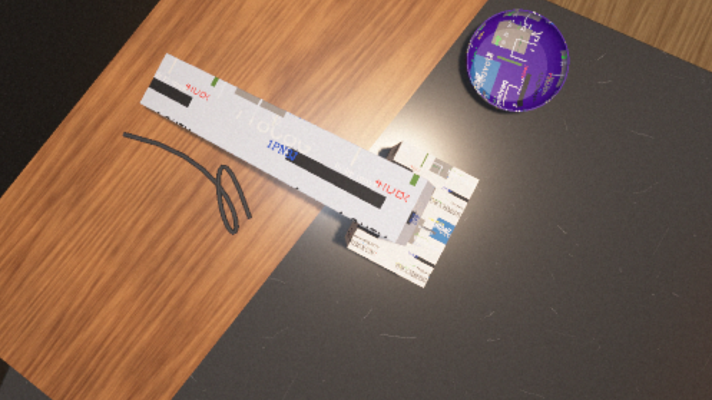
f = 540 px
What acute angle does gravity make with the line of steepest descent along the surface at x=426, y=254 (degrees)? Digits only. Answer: 90
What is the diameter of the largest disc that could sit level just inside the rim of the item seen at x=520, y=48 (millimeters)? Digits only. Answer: 87
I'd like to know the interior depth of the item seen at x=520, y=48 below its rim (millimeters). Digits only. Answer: 18
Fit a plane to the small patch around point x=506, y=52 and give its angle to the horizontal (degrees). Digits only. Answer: 0
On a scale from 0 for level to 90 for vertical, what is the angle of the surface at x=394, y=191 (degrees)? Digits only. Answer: 22
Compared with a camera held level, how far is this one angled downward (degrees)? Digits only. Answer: 87
